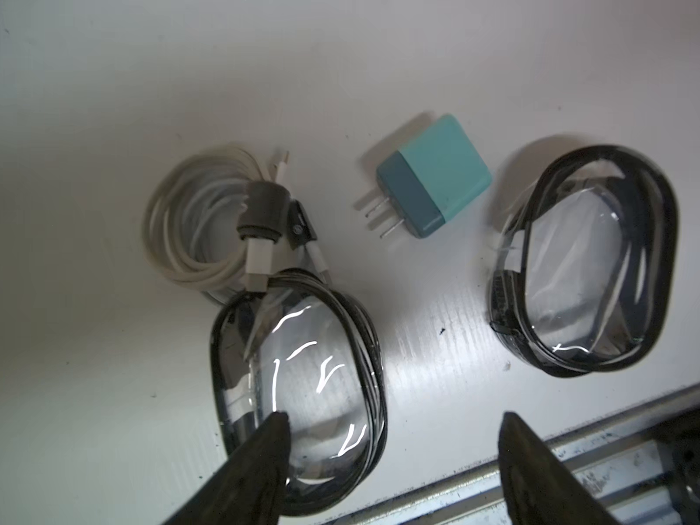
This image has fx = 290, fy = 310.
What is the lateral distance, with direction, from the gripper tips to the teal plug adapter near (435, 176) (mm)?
20 mm to the right

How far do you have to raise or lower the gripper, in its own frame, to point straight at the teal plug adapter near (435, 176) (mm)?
59 mm up

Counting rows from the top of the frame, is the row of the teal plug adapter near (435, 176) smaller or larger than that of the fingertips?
Smaller

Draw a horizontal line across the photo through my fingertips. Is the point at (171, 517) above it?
No

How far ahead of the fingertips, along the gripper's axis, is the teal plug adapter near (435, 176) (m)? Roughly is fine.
About 0.08 m

